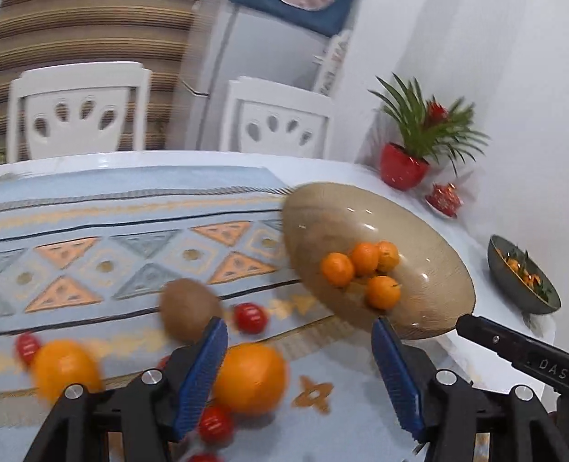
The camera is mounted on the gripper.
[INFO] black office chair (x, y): Not in this picture.
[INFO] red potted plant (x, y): (408,164)
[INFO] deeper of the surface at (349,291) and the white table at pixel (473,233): white table at pixel (473,233)
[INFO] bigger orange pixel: (252,385)
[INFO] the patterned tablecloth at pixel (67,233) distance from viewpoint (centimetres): 26.5
